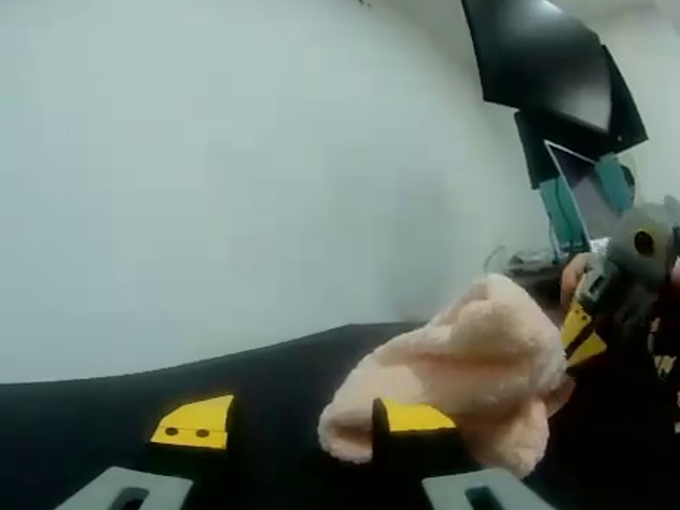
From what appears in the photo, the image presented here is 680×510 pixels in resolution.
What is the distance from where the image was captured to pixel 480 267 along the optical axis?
1.551 meters

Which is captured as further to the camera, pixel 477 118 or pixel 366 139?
pixel 477 118

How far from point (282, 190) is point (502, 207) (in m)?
1.753

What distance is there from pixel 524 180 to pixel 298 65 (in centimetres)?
244.7

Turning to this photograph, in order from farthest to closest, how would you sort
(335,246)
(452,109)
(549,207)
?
(452,109)
(549,207)
(335,246)

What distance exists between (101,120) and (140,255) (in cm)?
31.8

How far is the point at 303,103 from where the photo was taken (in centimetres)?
87.6

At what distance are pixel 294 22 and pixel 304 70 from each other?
255 mm

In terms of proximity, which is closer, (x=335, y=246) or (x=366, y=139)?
(x=335, y=246)

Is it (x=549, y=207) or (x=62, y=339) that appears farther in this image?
(x=549, y=207)

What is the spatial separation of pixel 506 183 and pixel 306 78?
187.4 cm

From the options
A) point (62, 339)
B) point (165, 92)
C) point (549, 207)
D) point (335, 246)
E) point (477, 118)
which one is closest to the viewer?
point (62, 339)

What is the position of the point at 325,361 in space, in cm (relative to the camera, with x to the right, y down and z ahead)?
(-2.1, 16.3, 45.6)

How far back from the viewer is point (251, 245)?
2.280 feet

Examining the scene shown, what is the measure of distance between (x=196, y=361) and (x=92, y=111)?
583 millimetres

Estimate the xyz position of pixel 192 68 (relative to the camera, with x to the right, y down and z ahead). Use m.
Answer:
(-0.366, -0.488, 0.634)

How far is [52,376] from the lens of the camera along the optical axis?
34.8cm

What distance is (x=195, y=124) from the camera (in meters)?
0.631

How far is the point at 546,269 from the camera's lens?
4.470 ft

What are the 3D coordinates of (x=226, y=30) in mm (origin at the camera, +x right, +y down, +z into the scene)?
(-322, -688, 718)

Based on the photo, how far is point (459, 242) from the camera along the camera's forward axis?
4.612ft

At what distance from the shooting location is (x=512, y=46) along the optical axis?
0.478 meters

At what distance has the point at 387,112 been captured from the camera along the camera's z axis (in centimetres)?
118.2
